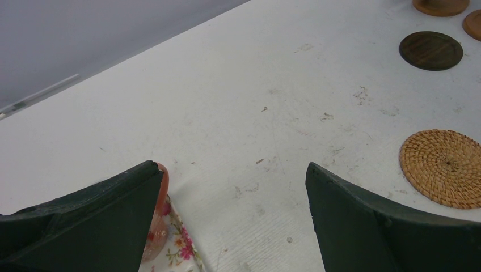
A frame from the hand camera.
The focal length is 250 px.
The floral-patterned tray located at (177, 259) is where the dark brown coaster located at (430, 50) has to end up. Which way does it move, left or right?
Left.

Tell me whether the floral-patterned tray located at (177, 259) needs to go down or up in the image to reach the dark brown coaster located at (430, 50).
Up.

